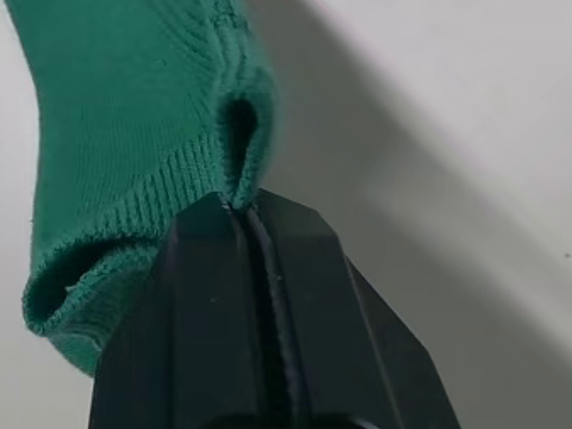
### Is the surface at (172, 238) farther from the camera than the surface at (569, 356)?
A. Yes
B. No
B.

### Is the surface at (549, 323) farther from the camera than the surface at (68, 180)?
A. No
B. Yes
A.

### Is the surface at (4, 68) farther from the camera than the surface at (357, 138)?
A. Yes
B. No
A.

